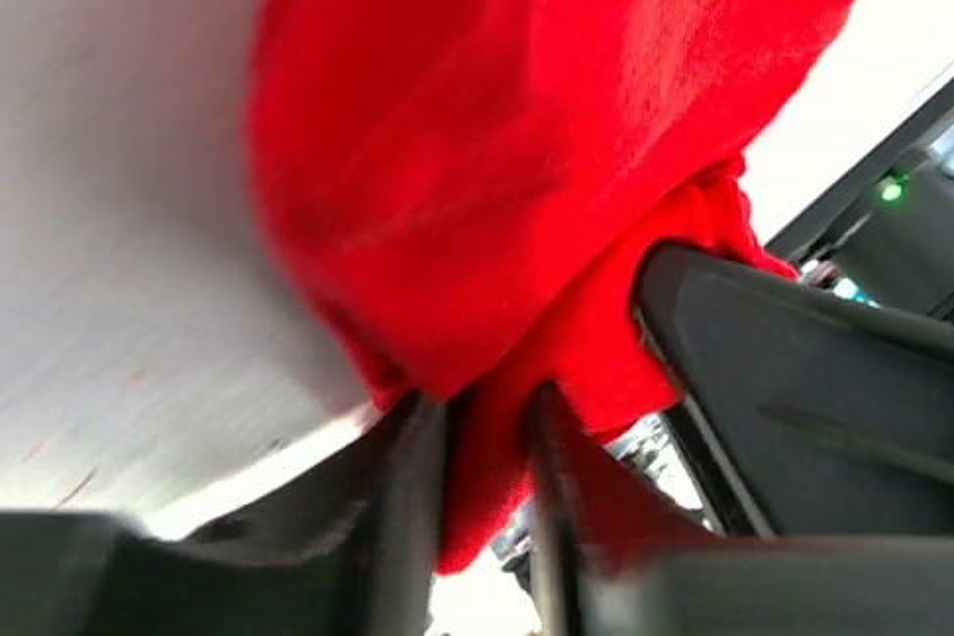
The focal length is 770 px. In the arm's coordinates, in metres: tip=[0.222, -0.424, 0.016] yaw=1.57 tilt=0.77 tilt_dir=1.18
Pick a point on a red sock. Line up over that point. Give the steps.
Red sock: at (556, 75)
Where the gripper would land: (484, 388)
Gap right in the picture ≈ 0.017 m
Gap up in the picture ≈ 0.074 m
Picture right, in the arm's axes = (cos(yaw), sin(yaw)) = (cos(1.57), sin(1.57)) = (0.001, 1.000)
Picture up, in the arm's axes = (-sin(yaw), cos(yaw)) = (-1.000, 0.001)
Move = gap right · picture right + gap up · picture up = 0.017 · (0.001, 1.000) + 0.074 · (-1.000, 0.001) = (-0.074, 0.017) m
Goal = tip + move = (0.222, -0.424) + (-0.074, 0.017) = (0.148, -0.407) m
Distance to move = √((-0.074)² + 0.017²) = 0.076 m
Lined up before the move (within 0.02 m)? 0.076 ≥ 0.02, so no
